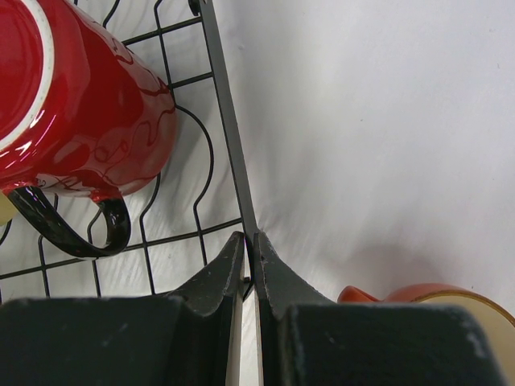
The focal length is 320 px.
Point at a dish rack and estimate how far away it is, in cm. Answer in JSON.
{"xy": [163, 31], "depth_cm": 21.7}
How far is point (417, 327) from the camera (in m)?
0.033
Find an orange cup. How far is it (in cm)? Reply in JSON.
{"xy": [496, 321], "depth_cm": 13.5}
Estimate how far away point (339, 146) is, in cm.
19.8
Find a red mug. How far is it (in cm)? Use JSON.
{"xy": [88, 117], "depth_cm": 12.0}
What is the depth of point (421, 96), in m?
0.191
